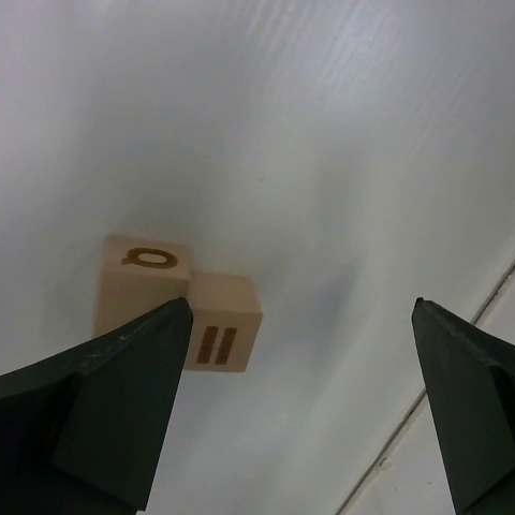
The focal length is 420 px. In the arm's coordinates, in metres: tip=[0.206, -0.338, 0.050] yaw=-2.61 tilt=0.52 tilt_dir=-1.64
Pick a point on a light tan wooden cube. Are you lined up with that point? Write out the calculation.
Light tan wooden cube: pixel (224, 303)
Going straight down, the gripper lands at: (271, 257)
Offset right in the image ≈ -0.024 m
Offset up in the image ≈ -0.006 m
Image right, in the arm's axes = (cos(yaw), sin(yaw)) = (cos(-2.61), sin(-2.61)) = (-0.862, -0.507)
Image up, in the arm's axes = (-sin(yaw), cos(yaw)) = (0.507, -0.862)
Move = offset right · image right + offset up · image up = -0.024 · (-0.862, -0.507) + (-0.006) · (0.507, -0.862) = (0.018, 0.017) m
Goal = tip + move = (0.206, -0.338) + (0.018, 0.017) = (0.224, -0.321) m
Distance to move = √(0.018² + 0.017²) = 0.025 m
Lined up (within 0.02 m)? 0.025 ≥ 0.02, so no
